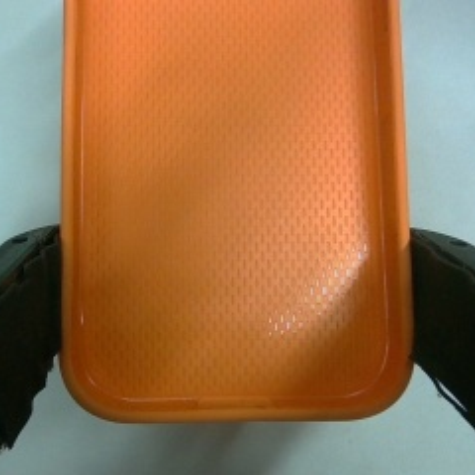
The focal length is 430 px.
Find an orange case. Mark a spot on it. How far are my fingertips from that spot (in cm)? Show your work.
Where the fingertips would meet: at (228, 266), depth ≈ 11.4 cm
Orange case: at (234, 222), depth ≈ 9.2 cm
Forward = object depth − fingertip depth = 9.2 − 11.4 = -2.2 cm
Right of the fingertips ≈ -0.1 cm
Down from the fingertips ≈ -1.1 cm
Distance = √(forward² + right² + down²) = √((-2.2)² + (-0.1)² + (-1.1)²) = 2.5 cm
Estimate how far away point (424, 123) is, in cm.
15.8
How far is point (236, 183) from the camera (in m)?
0.093
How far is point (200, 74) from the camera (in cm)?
9.5
